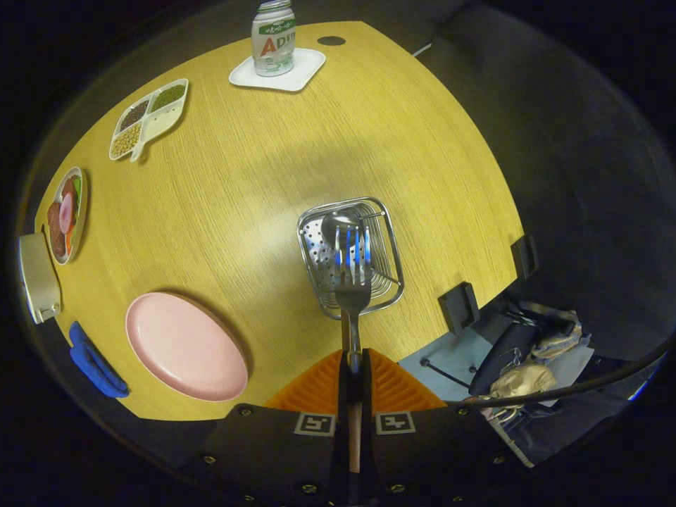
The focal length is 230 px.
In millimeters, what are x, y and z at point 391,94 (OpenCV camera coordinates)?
(79, -302, 283)

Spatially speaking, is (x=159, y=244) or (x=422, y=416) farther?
(x=159, y=244)

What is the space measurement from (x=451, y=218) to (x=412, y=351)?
0.787ft

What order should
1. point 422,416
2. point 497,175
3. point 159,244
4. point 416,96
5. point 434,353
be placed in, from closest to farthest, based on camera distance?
point 422,416
point 159,244
point 416,96
point 497,175
point 434,353

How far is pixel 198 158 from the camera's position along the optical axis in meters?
0.247

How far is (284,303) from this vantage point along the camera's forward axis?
276mm

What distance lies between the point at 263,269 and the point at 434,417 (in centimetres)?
25.2

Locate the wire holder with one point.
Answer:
[352,255]

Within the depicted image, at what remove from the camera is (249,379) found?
26.8 cm

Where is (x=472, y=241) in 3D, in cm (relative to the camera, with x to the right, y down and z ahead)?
(21.2, -2.5, 32.0)

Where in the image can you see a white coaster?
(303, 70)

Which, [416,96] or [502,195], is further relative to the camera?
[502,195]

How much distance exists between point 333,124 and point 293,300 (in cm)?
27.6

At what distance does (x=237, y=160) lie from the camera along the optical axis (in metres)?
0.257

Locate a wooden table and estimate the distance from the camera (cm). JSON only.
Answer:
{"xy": [253, 183], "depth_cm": 26.3}

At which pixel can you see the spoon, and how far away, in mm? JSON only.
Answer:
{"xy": [339, 219], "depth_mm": 253}

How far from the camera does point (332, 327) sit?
0.286 metres

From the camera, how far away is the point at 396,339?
303 mm

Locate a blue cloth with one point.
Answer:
(93, 363)

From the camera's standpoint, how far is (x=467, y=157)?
1.025 feet

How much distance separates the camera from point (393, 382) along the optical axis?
9.5 cm

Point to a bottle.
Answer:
(273,36)

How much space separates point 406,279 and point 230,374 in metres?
0.294
